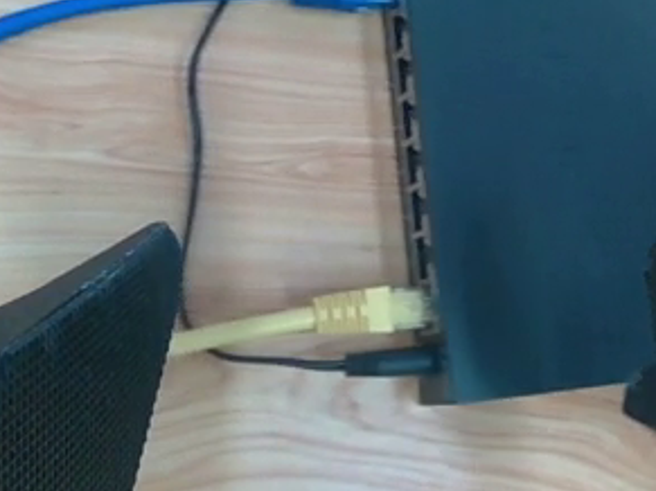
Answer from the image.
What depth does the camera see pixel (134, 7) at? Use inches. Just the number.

10

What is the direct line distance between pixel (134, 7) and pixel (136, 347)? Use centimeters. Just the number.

16

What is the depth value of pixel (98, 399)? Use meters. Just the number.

0.12

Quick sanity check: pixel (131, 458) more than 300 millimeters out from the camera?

No

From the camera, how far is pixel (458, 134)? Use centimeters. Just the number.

26

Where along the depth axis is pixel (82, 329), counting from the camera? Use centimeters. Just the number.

11

